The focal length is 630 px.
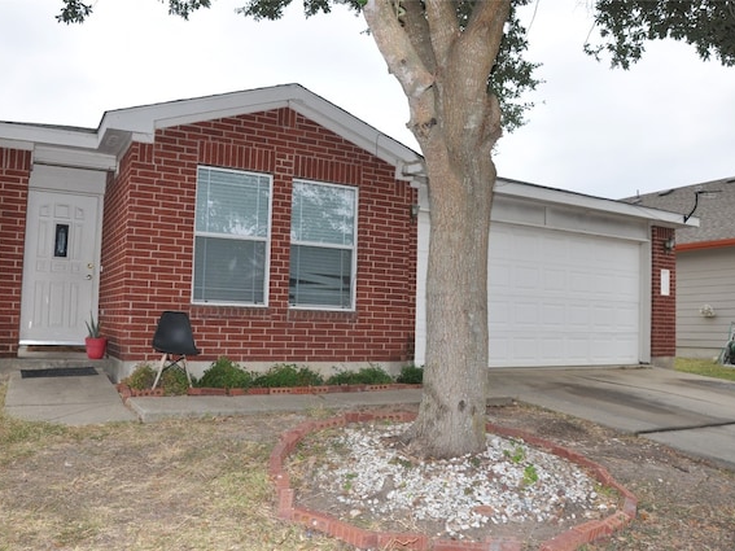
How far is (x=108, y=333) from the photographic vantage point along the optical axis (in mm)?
7922

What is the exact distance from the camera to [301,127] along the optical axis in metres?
8.01

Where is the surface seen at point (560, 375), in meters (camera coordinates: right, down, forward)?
(2.95, 1.52, 9.63)

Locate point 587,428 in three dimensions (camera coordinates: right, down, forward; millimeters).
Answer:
(2133, 1481, 6108)

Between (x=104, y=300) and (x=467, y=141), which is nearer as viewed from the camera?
(x=467, y=141)

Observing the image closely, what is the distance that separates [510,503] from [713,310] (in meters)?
13.8

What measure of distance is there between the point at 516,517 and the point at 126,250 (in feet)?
17.2

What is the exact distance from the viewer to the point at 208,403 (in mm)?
6137

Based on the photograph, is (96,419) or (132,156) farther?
(132,156)

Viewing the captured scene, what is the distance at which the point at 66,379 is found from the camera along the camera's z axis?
7166 millimetres

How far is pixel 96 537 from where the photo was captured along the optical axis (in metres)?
3.22

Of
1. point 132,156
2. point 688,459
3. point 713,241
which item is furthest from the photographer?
point 713,241

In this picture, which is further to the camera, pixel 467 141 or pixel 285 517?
pixel 467 141

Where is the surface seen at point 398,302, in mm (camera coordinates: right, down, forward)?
(426, 373, 8617)

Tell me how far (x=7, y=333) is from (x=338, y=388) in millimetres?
4230

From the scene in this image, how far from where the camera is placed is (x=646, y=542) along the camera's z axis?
3.50m

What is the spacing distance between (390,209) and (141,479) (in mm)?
5298

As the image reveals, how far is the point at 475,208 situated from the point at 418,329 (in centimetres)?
495

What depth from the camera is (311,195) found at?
319 inches

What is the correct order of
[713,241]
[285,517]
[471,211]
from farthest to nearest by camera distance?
[713,241] > [471,211] > [285,517]

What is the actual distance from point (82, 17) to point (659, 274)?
10341mm

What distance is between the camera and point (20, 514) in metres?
3.48

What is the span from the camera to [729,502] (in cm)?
428
